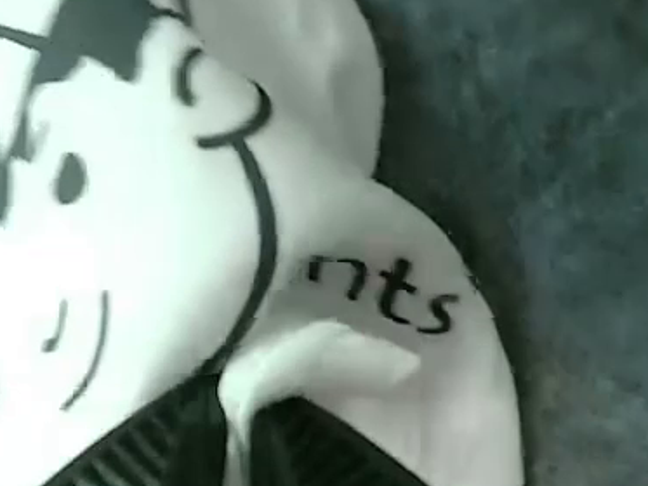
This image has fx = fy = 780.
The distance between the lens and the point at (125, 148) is 12.7 centimeters.
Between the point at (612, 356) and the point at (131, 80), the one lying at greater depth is the point at (612, 356).
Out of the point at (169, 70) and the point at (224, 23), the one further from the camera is the point at (224, 23).
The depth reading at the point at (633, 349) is 16.7 centimeters.
